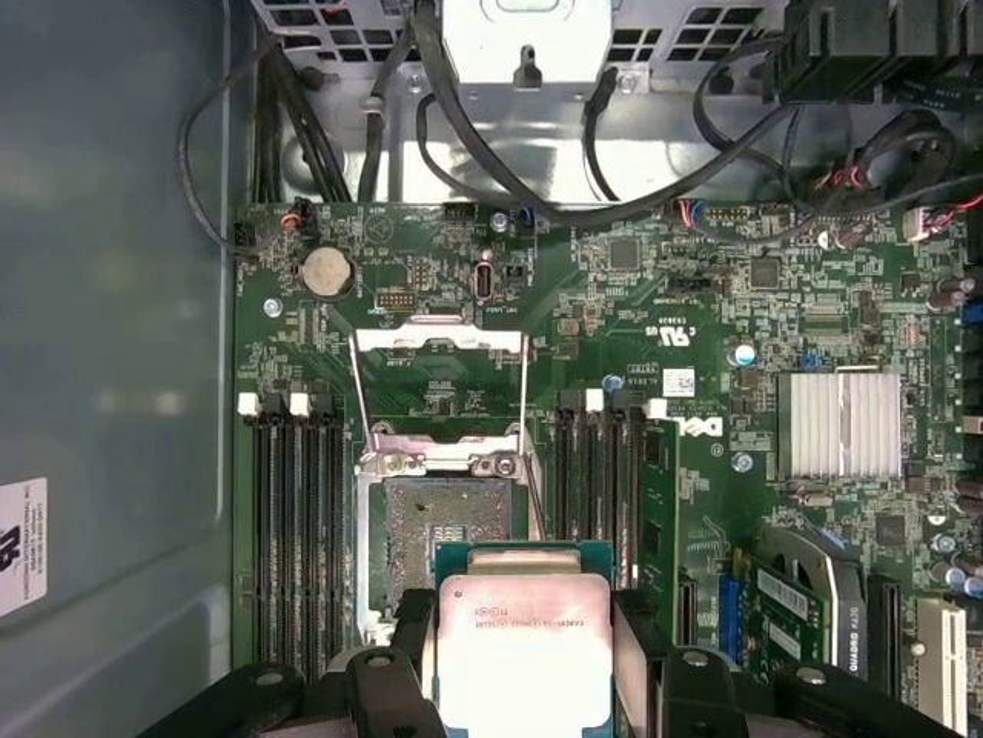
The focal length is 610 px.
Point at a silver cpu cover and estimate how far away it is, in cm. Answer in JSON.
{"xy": [840, 418], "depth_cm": 24.0}
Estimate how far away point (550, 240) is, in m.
0.253
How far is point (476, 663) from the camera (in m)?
0.151
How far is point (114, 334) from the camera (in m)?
0.179
